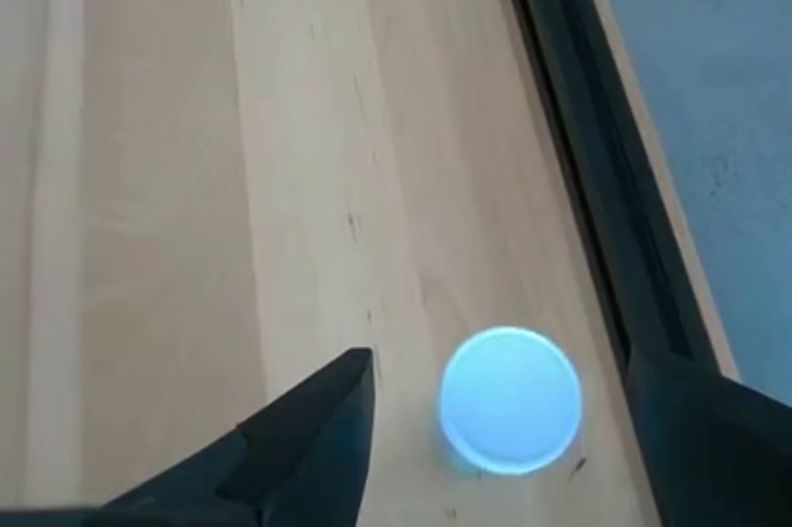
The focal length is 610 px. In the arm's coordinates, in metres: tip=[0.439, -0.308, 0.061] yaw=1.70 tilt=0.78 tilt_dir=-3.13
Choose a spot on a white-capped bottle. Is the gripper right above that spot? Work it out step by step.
White-capped bottle: pixel (509, 400)
Going straight down, the gripper lands at: (511, 381)
Error right in the picture ≈ 0.000 m
Error up in the picture ≈ -0.003 m
Picture right, in the arm's axes = (cos(yaw), sin(yaw)) = (cos(1.70), sin(1.70)) = (-0.129, 0.992)
Picture up, in the arm's axes = (-sin(yaw), cos(yaw)) = (-0.992, -0.129)
Move = error right × picture right + error up × picture up = 0.000 × (-0.129, 0.992) + (-0.003) × (-0.992, -0.129) = (0.003, 0.000) m
New position = tip + move = (0.439, -0.308) + (0.003, 0.000) = (0.442, -0.308) m
Distance to move = √(0.003² + 0.000²) = 0.003 m
Lined up (within 0.02 m)? 0.003 < 0.02, so yes
